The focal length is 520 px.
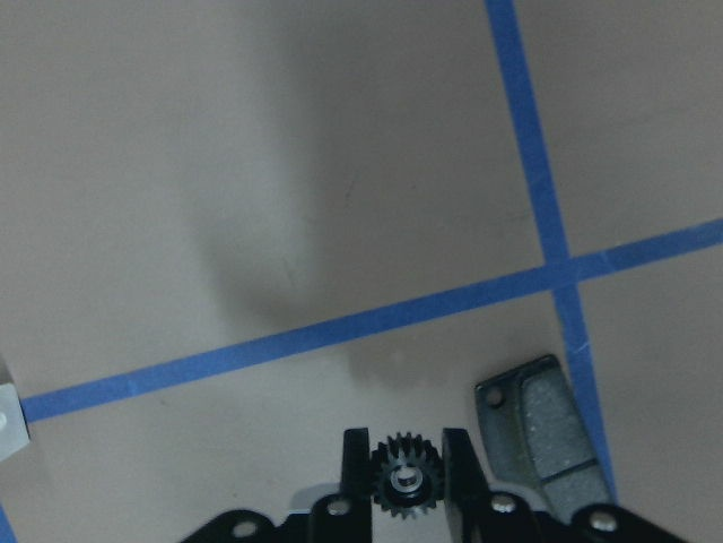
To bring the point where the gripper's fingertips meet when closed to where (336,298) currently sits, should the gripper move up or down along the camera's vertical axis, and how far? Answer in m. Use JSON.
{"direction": "up", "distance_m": 0.048}

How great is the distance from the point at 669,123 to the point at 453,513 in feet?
0.527

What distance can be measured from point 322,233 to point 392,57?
2.67 inches

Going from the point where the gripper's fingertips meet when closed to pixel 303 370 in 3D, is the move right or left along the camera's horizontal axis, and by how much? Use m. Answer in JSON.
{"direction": "left", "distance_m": 0.036}

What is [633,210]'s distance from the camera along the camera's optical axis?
200 millimetres

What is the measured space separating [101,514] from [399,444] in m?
0.140

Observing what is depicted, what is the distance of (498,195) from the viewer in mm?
197

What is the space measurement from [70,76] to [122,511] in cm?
16.8

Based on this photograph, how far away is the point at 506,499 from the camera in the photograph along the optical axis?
4.46 inches

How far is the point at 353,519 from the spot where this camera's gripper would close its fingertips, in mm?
54

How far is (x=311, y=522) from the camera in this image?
0.109 metres

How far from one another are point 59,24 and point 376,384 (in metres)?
0.172

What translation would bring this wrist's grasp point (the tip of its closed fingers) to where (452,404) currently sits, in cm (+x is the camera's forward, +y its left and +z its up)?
(5.0, -2.3, 0.5)

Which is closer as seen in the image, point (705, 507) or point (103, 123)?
point (103, 123)

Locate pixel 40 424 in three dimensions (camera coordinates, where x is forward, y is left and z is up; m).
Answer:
(0.203, 0.126, -0.059)

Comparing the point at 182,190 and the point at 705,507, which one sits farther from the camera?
the point at 705,507

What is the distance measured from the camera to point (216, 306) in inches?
7.83

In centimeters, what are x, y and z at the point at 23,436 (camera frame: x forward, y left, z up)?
(20.0, 13.1, -6.2)

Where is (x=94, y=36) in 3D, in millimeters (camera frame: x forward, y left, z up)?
(180, 93, 82)

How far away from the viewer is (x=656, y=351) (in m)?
0.211

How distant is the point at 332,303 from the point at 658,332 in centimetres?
13.1

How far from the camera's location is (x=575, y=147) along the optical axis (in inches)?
7.69

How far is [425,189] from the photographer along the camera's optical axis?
19.5 centimetres

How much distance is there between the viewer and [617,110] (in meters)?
0.194
